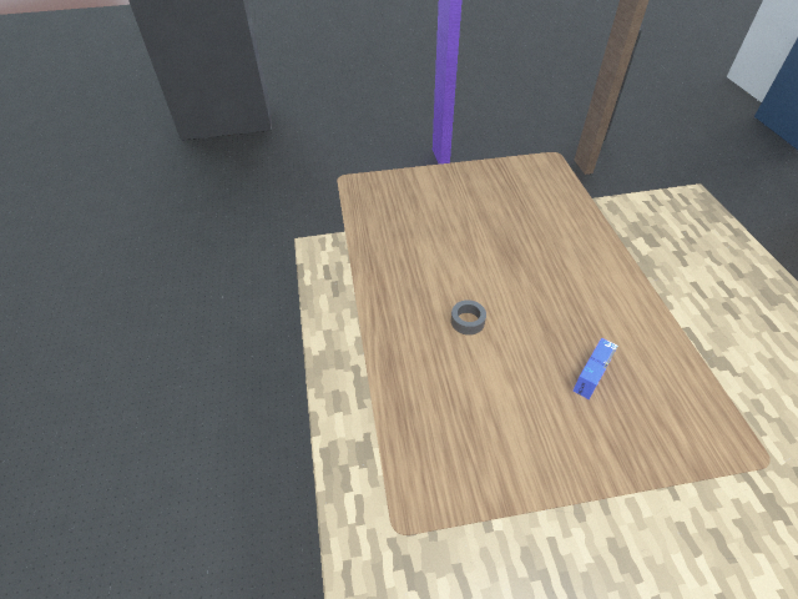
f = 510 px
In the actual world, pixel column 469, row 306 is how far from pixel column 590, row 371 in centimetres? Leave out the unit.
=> 18.4
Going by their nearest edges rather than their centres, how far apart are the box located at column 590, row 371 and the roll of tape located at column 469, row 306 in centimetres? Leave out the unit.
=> 14.2
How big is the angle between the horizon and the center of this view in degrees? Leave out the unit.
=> 48
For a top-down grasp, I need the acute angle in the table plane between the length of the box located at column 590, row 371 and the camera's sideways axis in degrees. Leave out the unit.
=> 54
